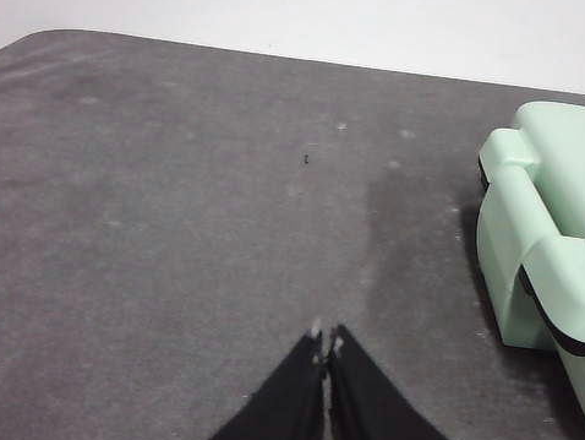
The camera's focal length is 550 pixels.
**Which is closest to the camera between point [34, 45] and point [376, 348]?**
point [376, 348]

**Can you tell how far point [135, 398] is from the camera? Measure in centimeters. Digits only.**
26

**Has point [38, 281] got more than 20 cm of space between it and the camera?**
yes

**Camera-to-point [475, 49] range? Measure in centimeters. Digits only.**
68

